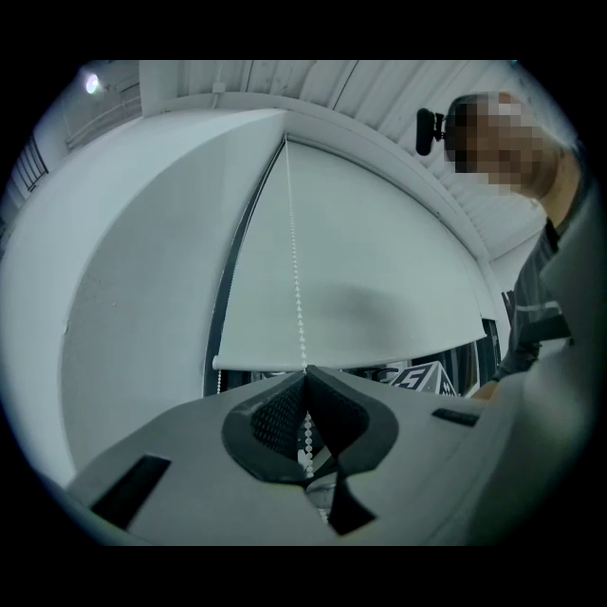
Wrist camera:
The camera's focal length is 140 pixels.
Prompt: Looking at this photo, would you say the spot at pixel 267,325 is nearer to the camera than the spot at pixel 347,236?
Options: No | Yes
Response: Yes

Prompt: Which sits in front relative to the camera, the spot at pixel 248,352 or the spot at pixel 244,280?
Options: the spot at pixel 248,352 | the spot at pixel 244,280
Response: the spot at pixel 248,352

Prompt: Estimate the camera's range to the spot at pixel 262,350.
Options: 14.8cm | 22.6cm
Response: 22.6cm

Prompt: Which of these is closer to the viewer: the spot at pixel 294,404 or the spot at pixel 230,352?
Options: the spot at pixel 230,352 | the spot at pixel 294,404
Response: the spot at pixel 294,404

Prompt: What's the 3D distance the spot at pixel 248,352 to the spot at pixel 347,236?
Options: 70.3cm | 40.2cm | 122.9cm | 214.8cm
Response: 40.2cm

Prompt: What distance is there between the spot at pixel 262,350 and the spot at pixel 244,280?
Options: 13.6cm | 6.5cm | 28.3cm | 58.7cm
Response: 13.6cm

